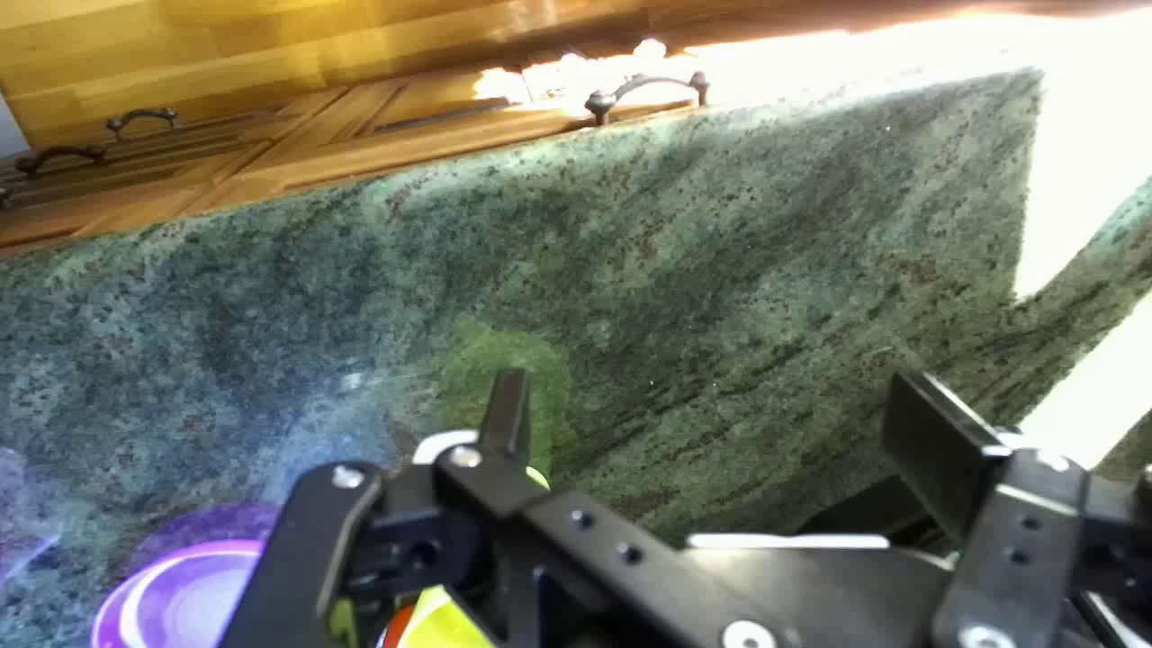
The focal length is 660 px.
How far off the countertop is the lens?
~363 mm
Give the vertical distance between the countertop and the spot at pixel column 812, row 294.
~0 mm
